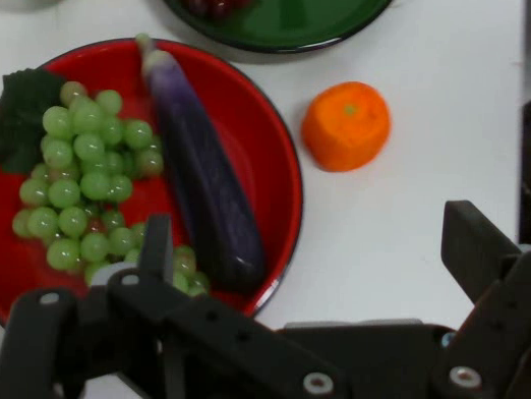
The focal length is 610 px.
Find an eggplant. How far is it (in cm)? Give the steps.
Location: (213, 203)
Opposite edges: (162, 51), (243, 292)
Apparent size = sqrt((243 - 162)**2 + (292 - 51)**2) = 254 px
Actual size ~ 18.4 cm
Distance from the camera = focal length * actual size / apparent size = 610 * 18.4 / 254 = 44.2 cm
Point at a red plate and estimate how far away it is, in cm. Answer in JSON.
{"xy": [5, 266], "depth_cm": 43.3}
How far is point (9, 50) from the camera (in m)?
0.52
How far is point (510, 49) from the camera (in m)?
0.50
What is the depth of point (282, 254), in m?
0.41
